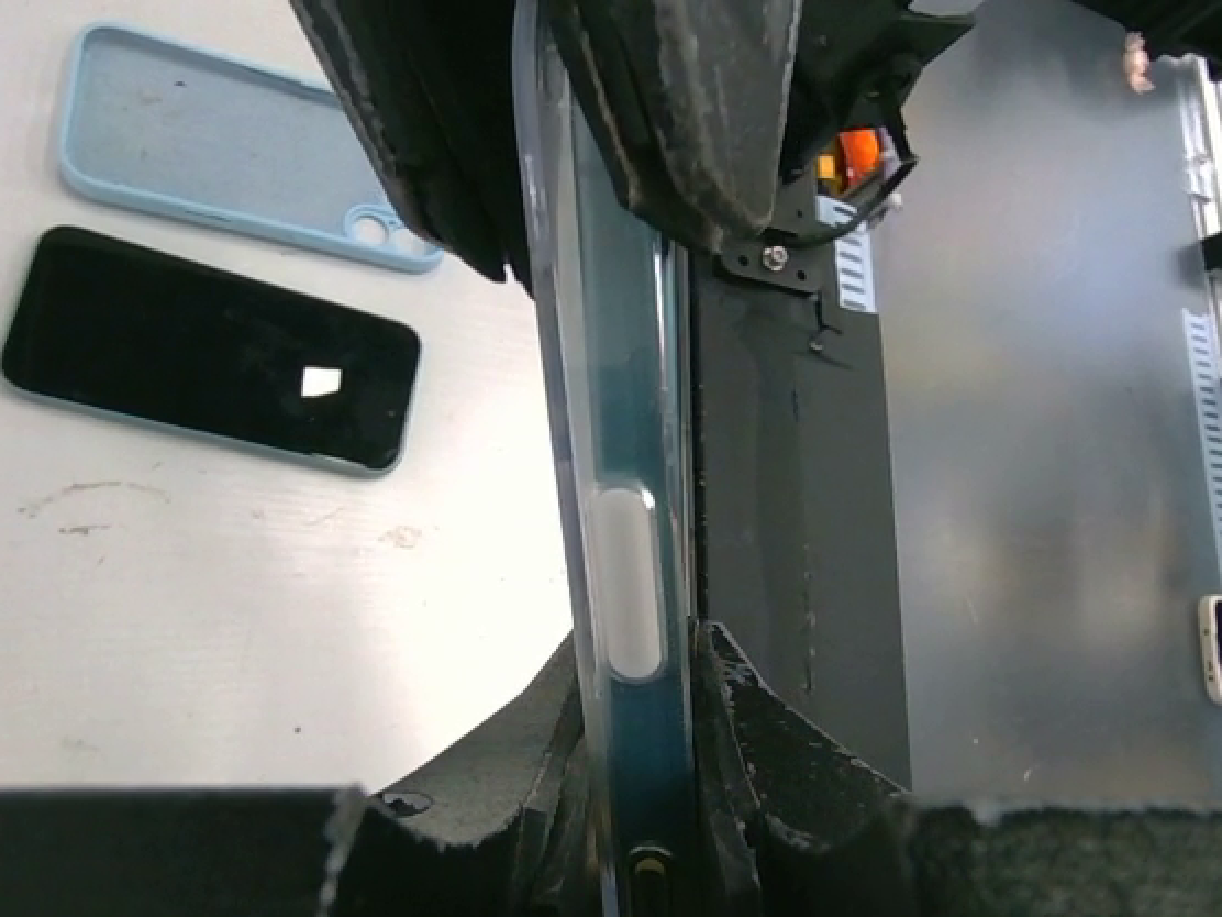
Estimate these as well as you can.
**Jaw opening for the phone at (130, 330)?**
Around 2.7 inches.

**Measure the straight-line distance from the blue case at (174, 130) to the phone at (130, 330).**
Around 3.5 inches.

